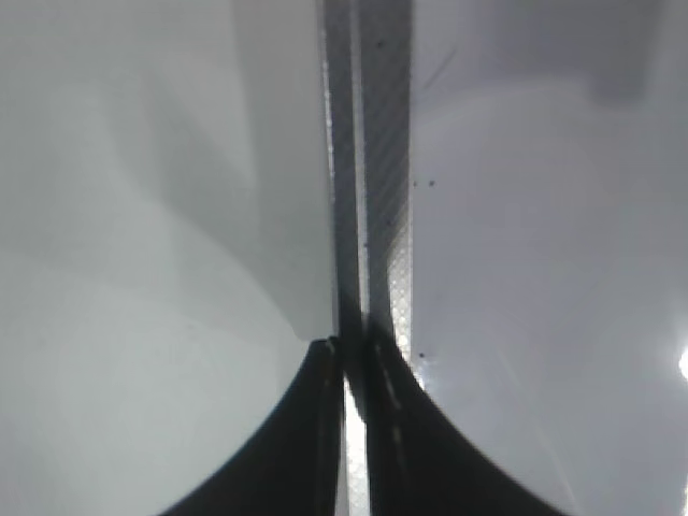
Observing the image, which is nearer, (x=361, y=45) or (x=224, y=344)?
(x=361, y=45)

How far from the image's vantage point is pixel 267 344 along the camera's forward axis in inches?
5.12

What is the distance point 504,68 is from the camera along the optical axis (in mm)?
108

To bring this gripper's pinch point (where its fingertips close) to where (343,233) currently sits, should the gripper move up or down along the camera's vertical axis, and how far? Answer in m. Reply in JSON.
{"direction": "up", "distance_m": 0.037}

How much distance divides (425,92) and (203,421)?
0.098 metres

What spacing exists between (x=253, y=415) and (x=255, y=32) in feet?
0.305

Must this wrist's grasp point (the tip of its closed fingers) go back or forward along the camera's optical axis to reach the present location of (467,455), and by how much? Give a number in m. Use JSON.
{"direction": "back", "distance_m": 0.045}

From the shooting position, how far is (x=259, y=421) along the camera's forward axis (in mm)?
138

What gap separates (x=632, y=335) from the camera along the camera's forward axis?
0.447 ft

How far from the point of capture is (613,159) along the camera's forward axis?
117 mm

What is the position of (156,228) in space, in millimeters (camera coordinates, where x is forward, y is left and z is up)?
(117, 41, 3)

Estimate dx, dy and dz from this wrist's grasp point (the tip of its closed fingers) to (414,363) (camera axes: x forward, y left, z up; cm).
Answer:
(1.5, -1.5, 0.4)

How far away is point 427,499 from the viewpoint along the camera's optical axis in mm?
64

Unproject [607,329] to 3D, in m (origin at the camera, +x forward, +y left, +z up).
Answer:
(0.135, -0.067, -0.023)

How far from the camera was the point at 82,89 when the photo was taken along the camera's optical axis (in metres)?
0.105

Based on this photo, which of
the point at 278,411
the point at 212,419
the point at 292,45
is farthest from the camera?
the point at 212,419

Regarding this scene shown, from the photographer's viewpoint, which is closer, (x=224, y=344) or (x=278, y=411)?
(x=278, y=411)

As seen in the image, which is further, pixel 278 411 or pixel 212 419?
pixel 212 419

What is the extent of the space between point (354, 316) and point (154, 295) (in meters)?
0.047

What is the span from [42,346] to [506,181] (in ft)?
0.378

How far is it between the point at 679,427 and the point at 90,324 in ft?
0.521

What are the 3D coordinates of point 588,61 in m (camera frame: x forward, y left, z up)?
(0.109, -0.050, 0.036)

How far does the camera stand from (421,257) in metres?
0.124

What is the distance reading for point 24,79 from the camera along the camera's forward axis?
0.104m

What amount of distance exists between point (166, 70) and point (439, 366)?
94mm

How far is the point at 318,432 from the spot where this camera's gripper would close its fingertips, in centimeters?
4.1

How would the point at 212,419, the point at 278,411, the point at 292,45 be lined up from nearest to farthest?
the point at 278,411
the point at 292,45
the point at 212,419
